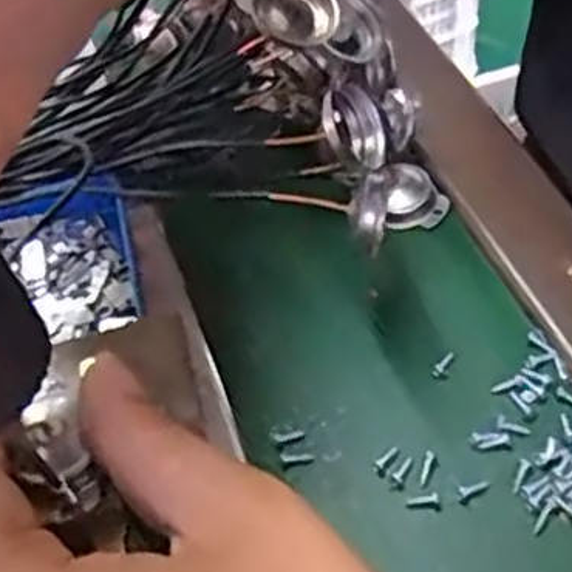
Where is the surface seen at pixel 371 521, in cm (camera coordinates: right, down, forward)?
(2.4, 6.4, 26.9)

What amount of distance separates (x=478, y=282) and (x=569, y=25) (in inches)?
4.13

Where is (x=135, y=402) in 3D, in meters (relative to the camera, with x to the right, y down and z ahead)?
(-0.034, 0.026, 0.221)

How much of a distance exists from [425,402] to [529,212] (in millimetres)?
84

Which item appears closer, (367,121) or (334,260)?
(367,121)

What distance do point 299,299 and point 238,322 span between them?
0.022 m

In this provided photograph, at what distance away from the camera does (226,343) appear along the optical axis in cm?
30.7

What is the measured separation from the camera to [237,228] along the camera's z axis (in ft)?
1.083

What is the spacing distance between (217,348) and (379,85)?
0.113 m

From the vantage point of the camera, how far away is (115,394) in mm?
222

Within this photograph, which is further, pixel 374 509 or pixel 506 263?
pixel 506 263

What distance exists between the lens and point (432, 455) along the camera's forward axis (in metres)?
0.280

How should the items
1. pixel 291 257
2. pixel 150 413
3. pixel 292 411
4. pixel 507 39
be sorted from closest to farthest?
1. pixel 150 413
2. pixel 292 411
3. pixel 291 257
4. pixel 507 39

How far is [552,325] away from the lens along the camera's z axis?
304 millimetres

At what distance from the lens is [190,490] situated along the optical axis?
0.655ft

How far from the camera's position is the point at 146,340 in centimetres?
25.7

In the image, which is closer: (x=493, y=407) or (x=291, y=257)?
(x=493, y=407)

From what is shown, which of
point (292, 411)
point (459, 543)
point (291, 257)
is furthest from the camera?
point (291, 257)

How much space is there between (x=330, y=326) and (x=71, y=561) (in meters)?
0.155

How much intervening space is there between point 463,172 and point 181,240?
10.4 cm

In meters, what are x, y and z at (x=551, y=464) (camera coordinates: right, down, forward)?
(0.075, 0.050, 0.274)

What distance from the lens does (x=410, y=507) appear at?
271 mm

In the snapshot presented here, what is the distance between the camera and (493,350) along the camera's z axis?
302 mm
